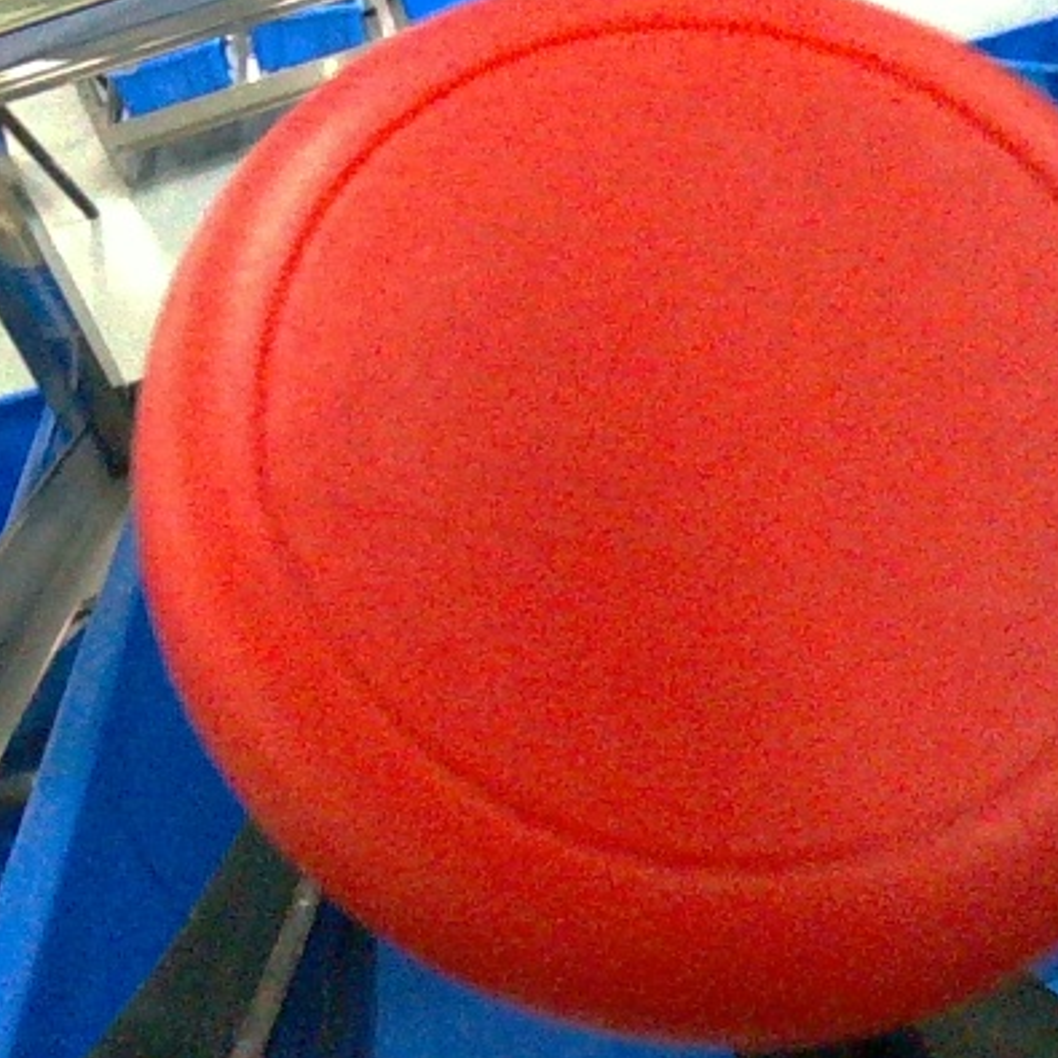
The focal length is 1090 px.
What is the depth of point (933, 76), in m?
0.070
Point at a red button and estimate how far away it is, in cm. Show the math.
Position in the image: (703, 486)
Endpoints: (516, 1000), (890, 13)
Apparent size = √((890 − 516)² + (1000 − 13)²) = 1055 px
Actual size ≈ 6.6 cm
Distance from the camera = focal length × actual size / apparent size = 1090 × 6.6 / 1055 = 6.8 cm
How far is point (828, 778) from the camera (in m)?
0.062
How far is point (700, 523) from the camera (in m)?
0.066
